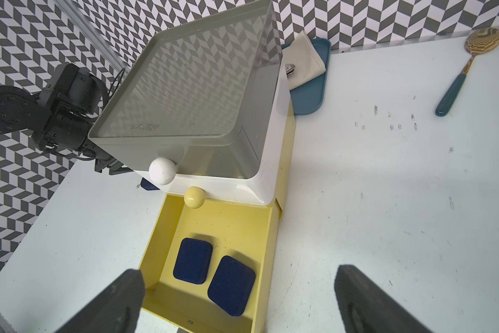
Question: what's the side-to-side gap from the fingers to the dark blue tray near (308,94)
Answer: 16.7 cm to the right

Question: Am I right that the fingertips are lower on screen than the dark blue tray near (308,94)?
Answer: yes

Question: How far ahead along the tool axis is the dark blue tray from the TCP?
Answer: 37.3 cm

